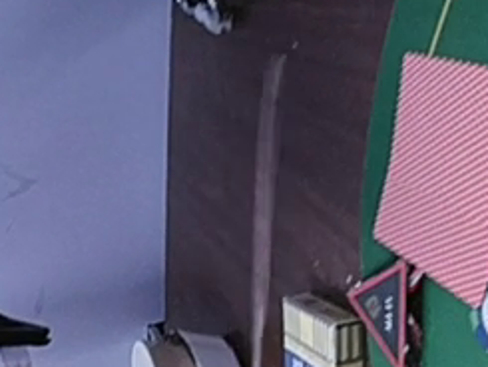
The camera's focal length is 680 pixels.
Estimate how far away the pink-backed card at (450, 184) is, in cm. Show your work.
Real size ≈ 9.6 cm
Edge pixels: (434, 279), (471, 64)
Apparent size = √((471 - 434)² + (279 - 64)²) = 218 px
Depth = focal length × real size / apparent size = 680 × 9.6 / 218 = 29.9 cm
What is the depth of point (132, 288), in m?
0.815
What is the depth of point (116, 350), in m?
0.831
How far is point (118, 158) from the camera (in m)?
0.761
